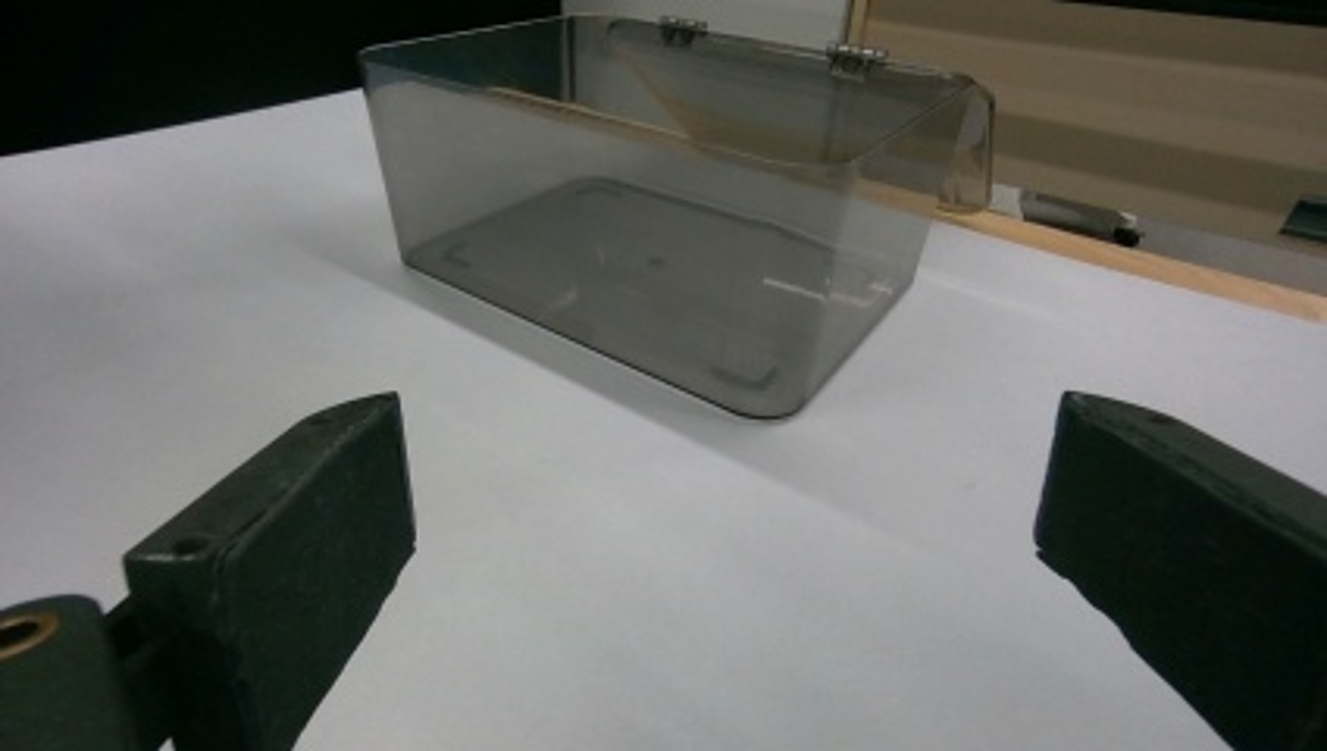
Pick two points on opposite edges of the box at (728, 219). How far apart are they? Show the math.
Physical size ≈ 24.9 cm
Opposite edges: (382, 167), (920, 249)
Size in pixels = √((920 − 382)² + (249 − 167)²) = 544 px
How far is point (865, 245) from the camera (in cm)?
24.4
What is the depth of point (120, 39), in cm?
92.3
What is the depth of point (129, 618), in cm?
5.8
